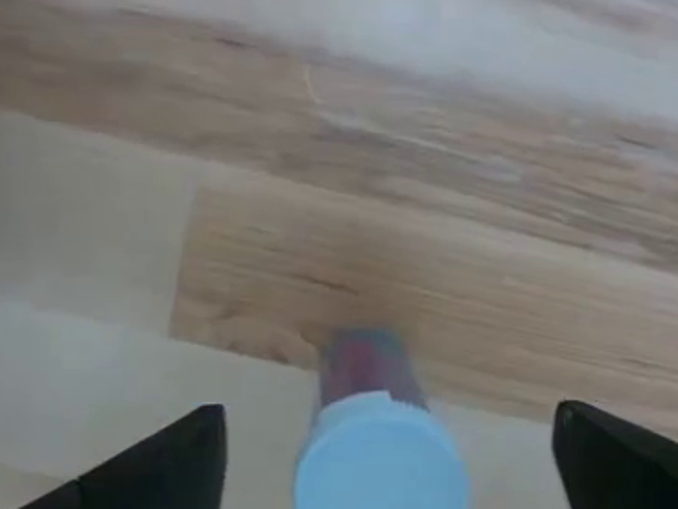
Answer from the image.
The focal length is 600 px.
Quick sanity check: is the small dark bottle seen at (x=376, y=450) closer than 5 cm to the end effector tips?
yes

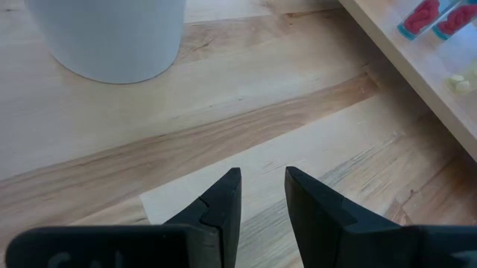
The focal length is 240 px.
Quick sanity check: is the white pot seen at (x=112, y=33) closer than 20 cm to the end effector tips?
yes

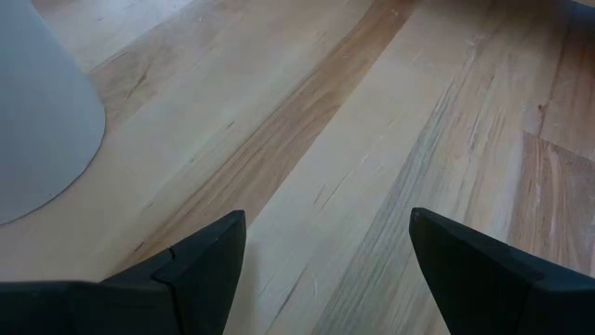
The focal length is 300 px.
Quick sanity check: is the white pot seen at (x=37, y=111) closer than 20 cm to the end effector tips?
yes

